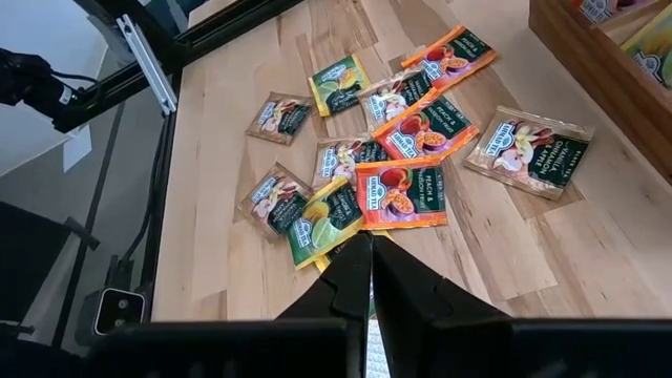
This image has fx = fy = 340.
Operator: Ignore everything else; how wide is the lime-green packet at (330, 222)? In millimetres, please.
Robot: 73 mm or so.
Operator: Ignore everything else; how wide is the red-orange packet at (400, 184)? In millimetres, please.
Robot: 75 mm or so.
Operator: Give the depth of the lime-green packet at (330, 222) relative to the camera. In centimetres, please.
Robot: The lime-green packet at (330, 222) sits about 30.6 cm away.
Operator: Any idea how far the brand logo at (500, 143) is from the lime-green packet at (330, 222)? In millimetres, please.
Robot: Best guess: 160 mm.
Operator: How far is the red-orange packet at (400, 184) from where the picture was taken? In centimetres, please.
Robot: Around 29.7 cm.
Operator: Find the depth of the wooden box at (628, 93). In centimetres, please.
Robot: About 23.2 cm.
